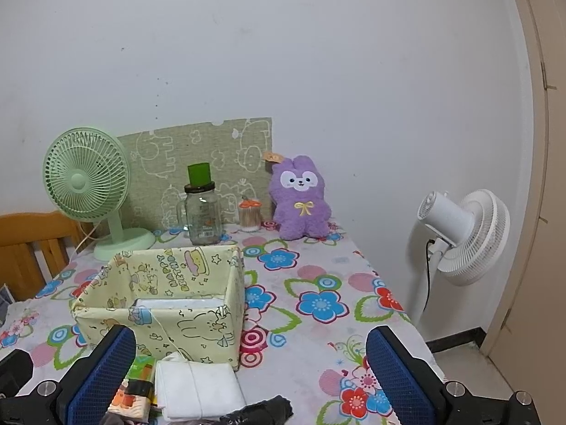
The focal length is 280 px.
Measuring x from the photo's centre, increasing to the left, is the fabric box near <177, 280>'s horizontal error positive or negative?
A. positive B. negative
A.
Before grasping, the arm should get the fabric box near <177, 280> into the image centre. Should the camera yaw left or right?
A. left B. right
A.
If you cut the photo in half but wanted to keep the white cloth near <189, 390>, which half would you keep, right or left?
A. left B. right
A.
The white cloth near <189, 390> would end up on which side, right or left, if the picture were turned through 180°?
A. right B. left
A.
